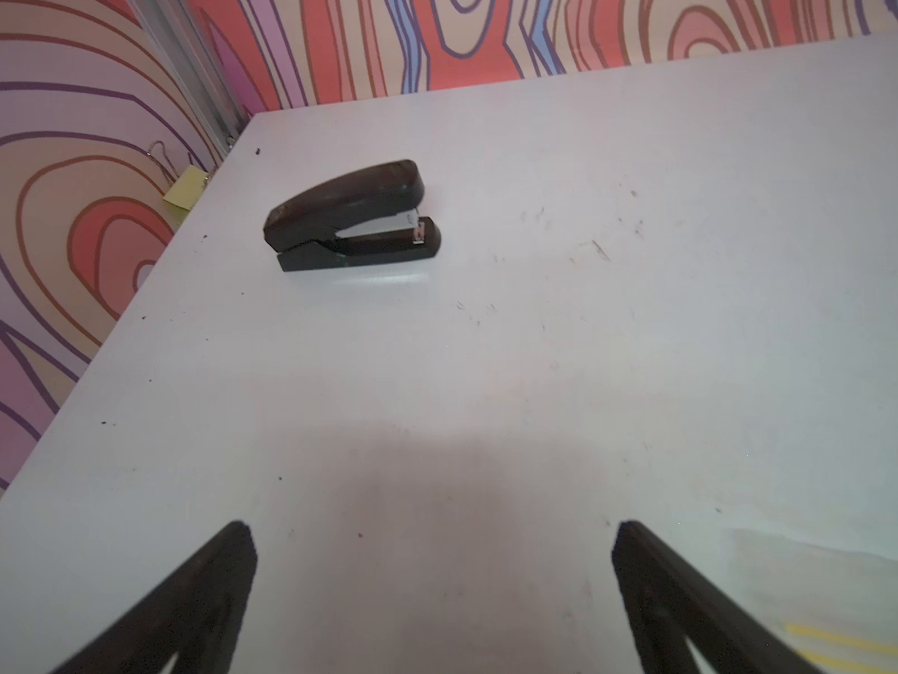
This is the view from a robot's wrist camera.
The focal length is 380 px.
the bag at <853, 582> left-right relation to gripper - Right.
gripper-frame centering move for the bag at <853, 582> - Right: 13.7 cm and down: 3.5 cm.
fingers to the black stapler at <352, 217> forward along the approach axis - 15.3 cm.
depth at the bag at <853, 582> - 12.2 cm.
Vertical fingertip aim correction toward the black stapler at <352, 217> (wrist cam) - Up.
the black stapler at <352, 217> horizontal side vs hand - Left.
